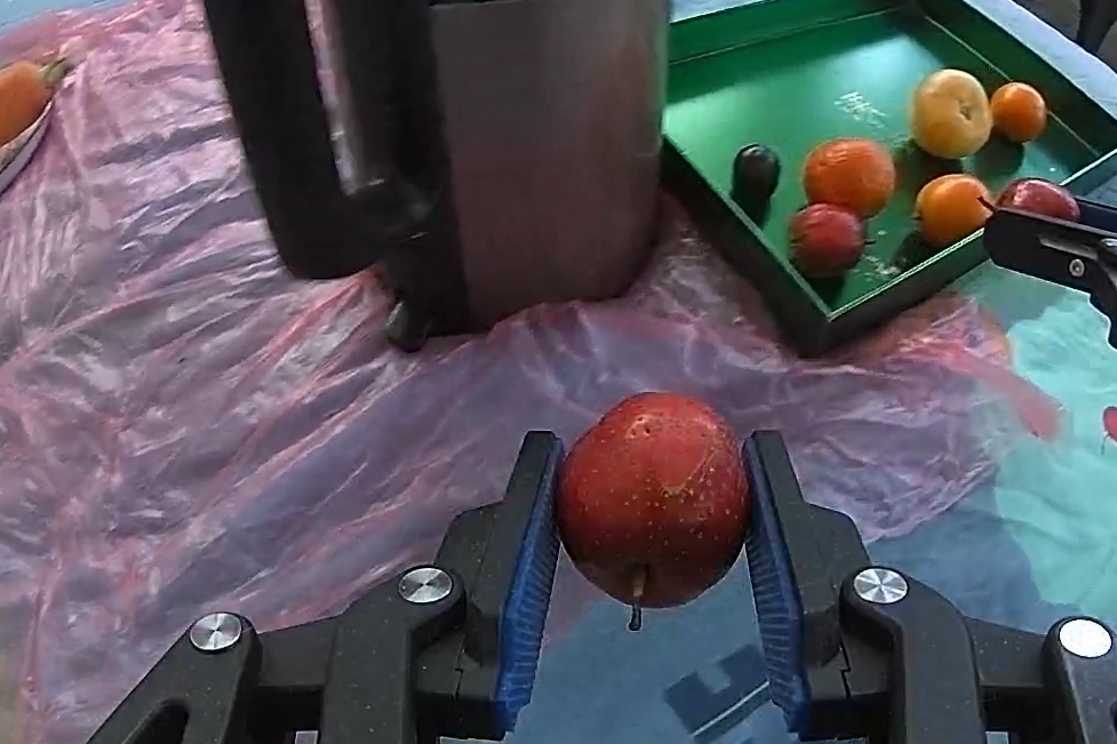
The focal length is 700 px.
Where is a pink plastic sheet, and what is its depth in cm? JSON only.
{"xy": [182, 431], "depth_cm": 24.3}
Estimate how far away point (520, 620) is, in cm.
7.9
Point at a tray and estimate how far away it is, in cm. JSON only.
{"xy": [791, 76], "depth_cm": 43.3}
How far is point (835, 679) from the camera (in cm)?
6.7
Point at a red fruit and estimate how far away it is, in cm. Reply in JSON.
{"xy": [652, 509], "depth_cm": 9.6}
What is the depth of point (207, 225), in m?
0.306
